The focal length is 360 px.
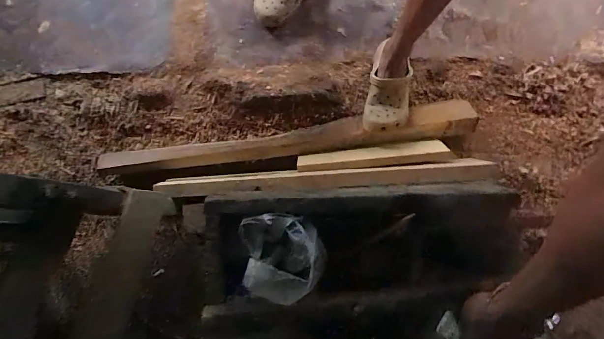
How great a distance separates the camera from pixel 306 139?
0.99 metres

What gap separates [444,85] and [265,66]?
51.5 centimetres

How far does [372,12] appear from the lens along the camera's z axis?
1.07 metres

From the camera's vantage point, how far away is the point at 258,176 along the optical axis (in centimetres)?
93.5

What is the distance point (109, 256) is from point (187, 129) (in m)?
0.42

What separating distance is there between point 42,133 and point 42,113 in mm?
58

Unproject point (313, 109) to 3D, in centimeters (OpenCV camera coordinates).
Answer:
(3.3, -17.0, 101.7)

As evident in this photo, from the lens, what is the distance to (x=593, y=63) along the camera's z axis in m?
1.03

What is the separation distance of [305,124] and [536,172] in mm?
671

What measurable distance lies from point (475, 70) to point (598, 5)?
420mm

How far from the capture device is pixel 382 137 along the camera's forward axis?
0.97 meters

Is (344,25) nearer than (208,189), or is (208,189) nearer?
(208,189)

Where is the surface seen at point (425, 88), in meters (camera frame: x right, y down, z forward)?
(0.360, -0.237, 1.048)

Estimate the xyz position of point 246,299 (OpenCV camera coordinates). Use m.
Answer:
(-0.072, 0.168, 0.462)

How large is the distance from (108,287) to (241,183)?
1.215 ft

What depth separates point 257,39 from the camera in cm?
102.0

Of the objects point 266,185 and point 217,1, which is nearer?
point 266,185

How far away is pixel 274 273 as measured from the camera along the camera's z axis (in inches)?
16.34

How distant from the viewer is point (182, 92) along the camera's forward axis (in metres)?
1.04

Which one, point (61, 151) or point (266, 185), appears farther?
point (61, 151)

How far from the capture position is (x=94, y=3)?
1044mm
